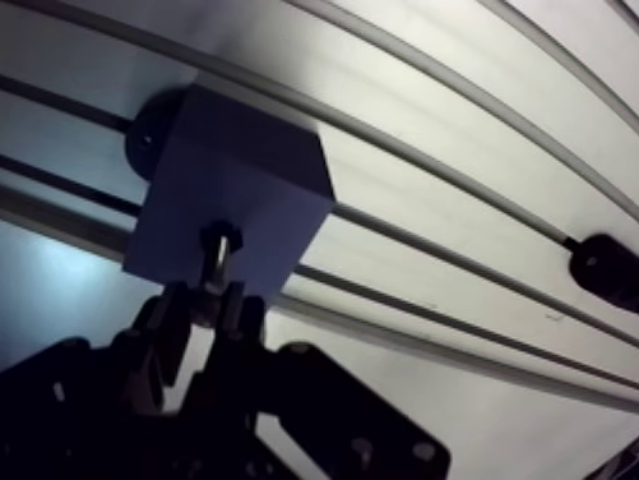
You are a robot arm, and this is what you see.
Question: Work out how far the surface at [429, 33] is from the surface at [299, 217]. I need it in mm.
Answer: 120 millimeters.

Question: Need the farther of the surface at [498, 272] and the surface at [295, 226] from the camera.
Answer: The surface at [498, 272].

Question: The surface at [410, 179] is how far from the camera (mm)?
Answer: 284 millimeters.

Question: So how far away from us is the surface at [299, 217] in this picture (mm)?
Answer: 209 millimeters.

Question: So how far is the surface at [295, 226] from the surface at [410, 179] (mm)?
Answer: 101 millimeters.

